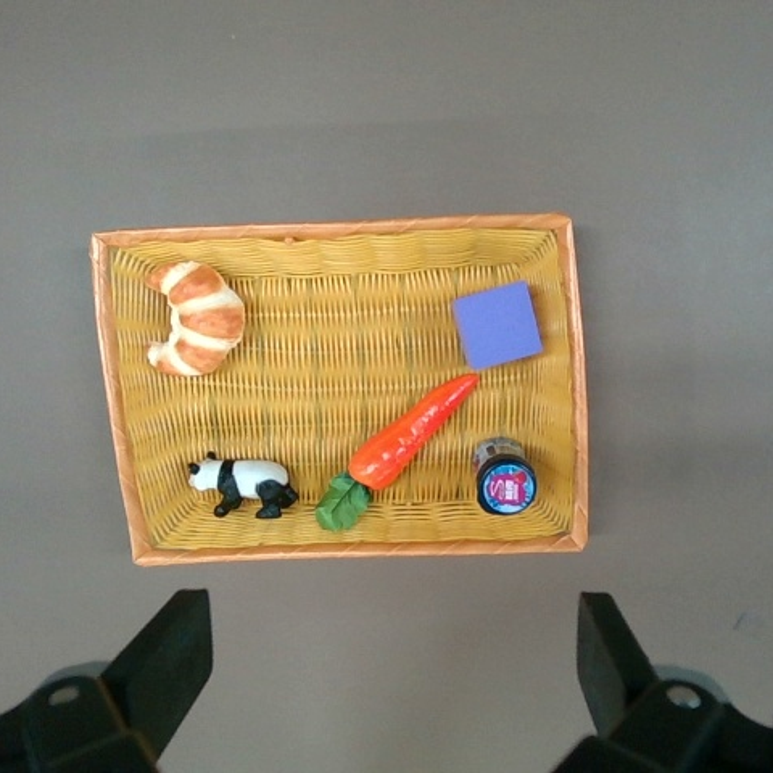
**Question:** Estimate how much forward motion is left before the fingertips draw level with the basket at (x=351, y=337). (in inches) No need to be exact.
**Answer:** Approx. 16 in

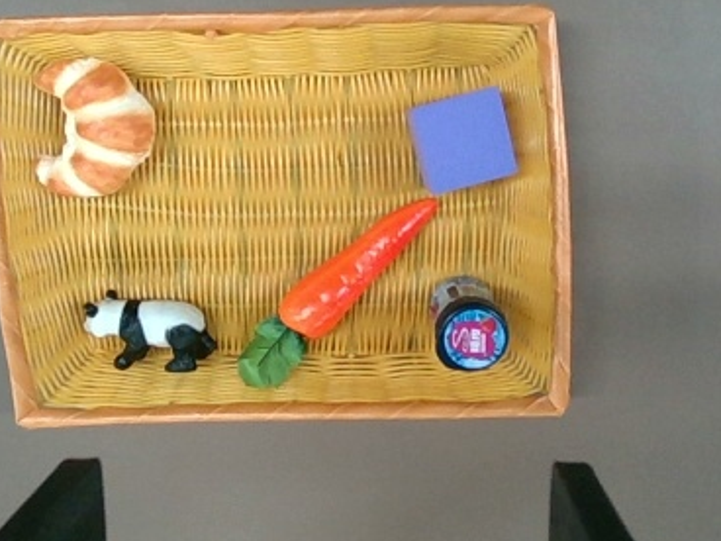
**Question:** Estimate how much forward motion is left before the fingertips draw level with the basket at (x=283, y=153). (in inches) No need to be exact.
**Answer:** Approx. 16 in

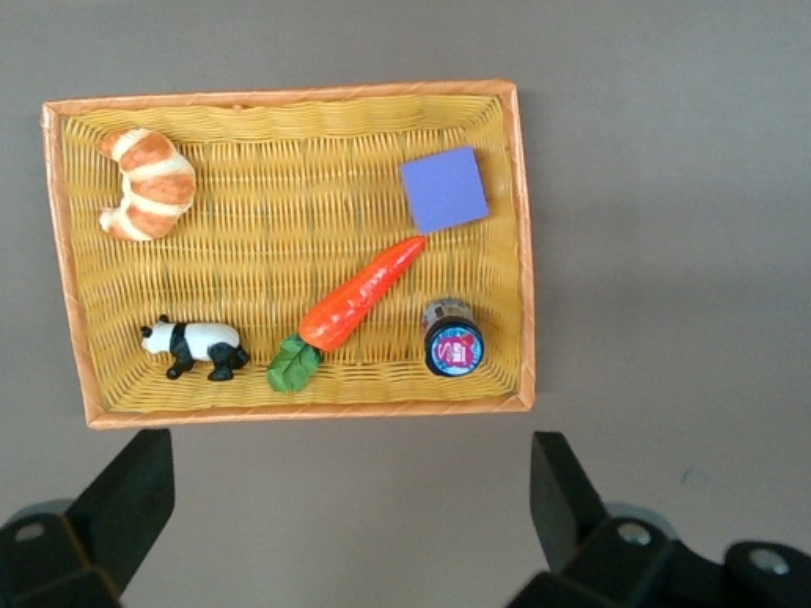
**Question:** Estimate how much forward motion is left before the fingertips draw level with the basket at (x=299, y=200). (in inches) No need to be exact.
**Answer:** Approx. 16 in

